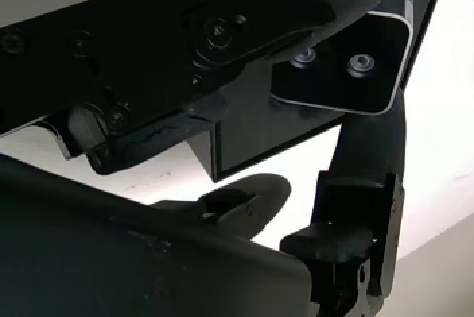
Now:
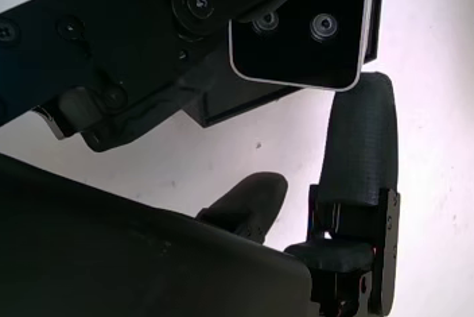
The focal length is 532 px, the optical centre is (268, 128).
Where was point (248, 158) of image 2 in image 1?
hidden
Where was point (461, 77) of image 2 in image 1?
out of view
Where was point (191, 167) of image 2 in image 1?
[194, 158]
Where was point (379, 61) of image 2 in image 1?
hidden
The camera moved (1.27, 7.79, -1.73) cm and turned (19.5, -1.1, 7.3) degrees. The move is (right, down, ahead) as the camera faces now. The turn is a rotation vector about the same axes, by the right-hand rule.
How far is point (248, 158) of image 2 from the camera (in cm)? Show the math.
Match in image 1: hidden, so can't triangulate
Estimated depth ≈ 25.6 cm
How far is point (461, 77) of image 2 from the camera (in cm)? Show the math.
Match in image 1: out of view, so can't triangulate
Estimated depth ≈ 33.9 cm
